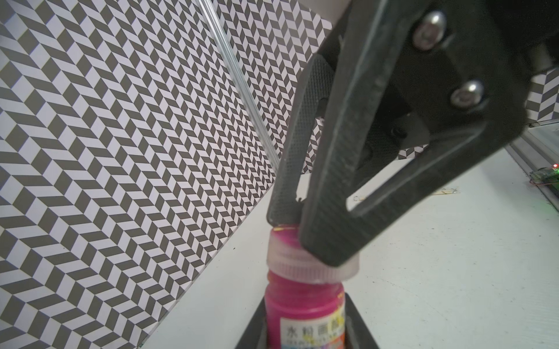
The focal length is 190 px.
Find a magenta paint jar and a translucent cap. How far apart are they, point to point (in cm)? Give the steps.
Magenta paint jar: pixel (303, 297), depth ≈ 6.8 cm
Translucent cap: pixel (292, 263), depth ≈ 6.5 cm
Gap in the image plane ≈ 1.3 cm
Depth gap = 6.8 − 6.5 = 0.3 cm
Distance = √(gap in the image plane² + depth gap²) = √(1.3² + 0.3²) = 1.3 cm
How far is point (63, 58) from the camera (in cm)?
34.3
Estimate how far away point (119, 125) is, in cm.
40.2
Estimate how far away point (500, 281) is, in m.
0.257
